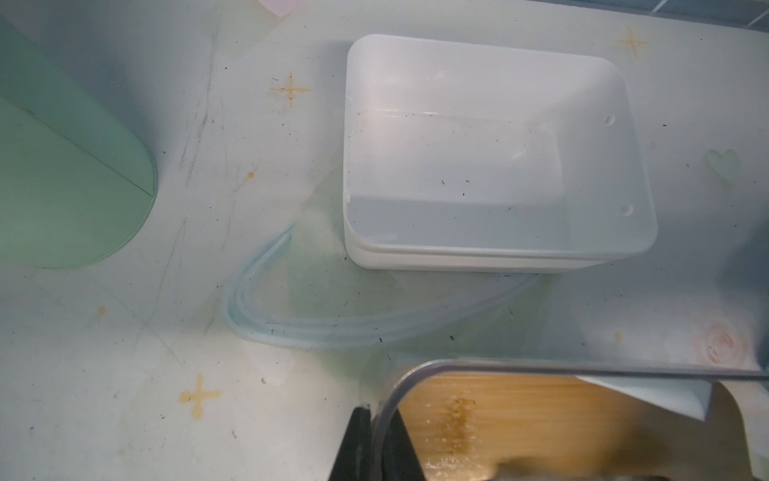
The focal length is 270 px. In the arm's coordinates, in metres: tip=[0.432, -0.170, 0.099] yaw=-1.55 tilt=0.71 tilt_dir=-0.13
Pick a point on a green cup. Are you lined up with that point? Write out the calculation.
Green cup: pixel (63, 167)
Spot straight below the gripper: (359, 370)
Gap right in the image ~ -0.148 m
Gap up in the image ~ 0.099 m
Image right, in the arm's axes = (cos(yaw), sin(yaw)) = (cos(-1.55), sin(-1.55)) = (0.021, -1.000)
Image up, in the arm's axes = (-sin(yaw), cos(yaw)) = (1.000, 0.021)
Move = gap right * image right + gap up * image up = -0.148 * (0.021, -1.000) + 0.099 * (1.000, 0.021) = (0.096, 0.150) m
Target = tip + move = (0.432, -0.170) + (0.096, 0.150) = (0.528, -0.020) m
Length of the move = sqrt(0.096**2 + 0.150**2) = 0.178 m
Lined up (within 0.02 m)? 0.178 >= 0.02, so no
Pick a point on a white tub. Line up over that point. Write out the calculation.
White tub: pixel (491, 154)
Spot straight below the gripper: (359, 370)
Gap right in the image ~ 0.108 m
Gap up in the image ~ 0.155 m
Image right, in the arm's axes = (cos(yaw), sin(yaw)) = (cos(-1.55), sin(-1.55)) = (0.021, -1.000)
Image up, in the arm's axes = (-sin(yaw), cos(yaw)) = (1.000, 0.021)
Move = gap right * image right + gap up * image up = 0.108 * (0.021, -1.000) + 0.155 * (1.000, 0.021) = (0.157, -0.105) m
Target = tip + move = (0.432, -0.170) + (0.157, -0.105) = (0.589, -0.275) m
Length of the move = sqrt(0.157**2 + (-0.105)**2) = 0.189 m
Lined up to begin with (within 0.02 m)? 0.189 >= 0.02, so no
